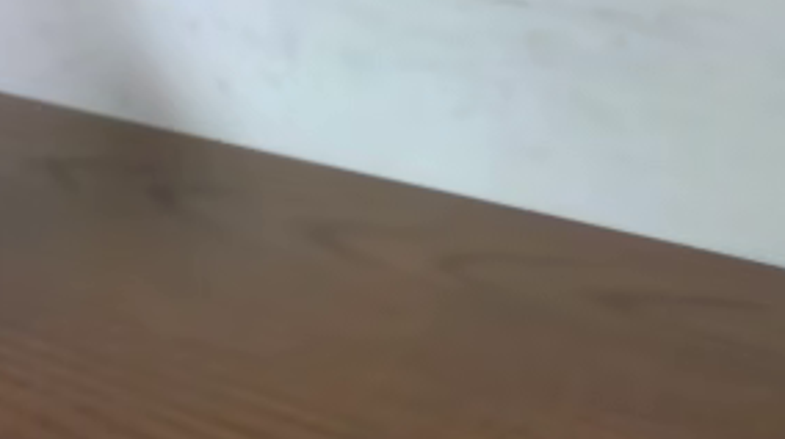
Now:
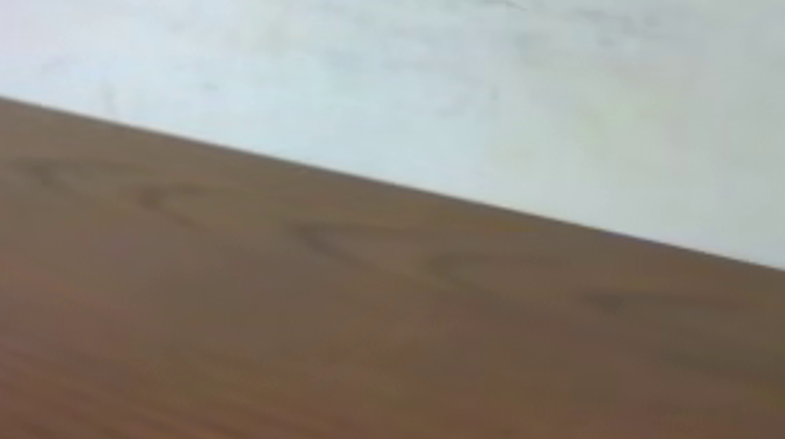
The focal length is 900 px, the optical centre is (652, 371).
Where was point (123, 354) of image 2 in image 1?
[137, 352]
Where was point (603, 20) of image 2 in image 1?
[615, 20]
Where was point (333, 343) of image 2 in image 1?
[345, 342]
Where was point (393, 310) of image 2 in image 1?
[405, 309]
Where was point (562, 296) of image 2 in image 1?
[573, 296]
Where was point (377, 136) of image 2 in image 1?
[388, 135]
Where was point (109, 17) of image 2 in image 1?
[123, 16]
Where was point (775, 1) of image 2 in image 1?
out of view
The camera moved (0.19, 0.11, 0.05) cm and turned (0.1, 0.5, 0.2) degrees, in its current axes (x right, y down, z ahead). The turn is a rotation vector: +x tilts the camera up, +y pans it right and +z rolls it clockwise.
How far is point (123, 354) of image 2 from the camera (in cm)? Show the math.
Match in image 1: (137, 352)
Lens distortion: small
Without the rotation = (137, 352) rotated by (-0.1, -0.5, -0.2) degrees = (126, 355)
Parallax in x = 126 − 123 = 3 px, too small to triangulate
Depth by eye ≈ 42.9 cm
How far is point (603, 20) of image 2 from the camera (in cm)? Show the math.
Match in image 1: (615, 20)
Lens distortion: small
Without the rotation = (615, 20) rotated by (-0.1, -0.5, -0.2) degrees = (606, 22)
Parallax in x = 606 − 603 = 3 px, too small to triangulate
Depth by eye ≈ 57.3 cm
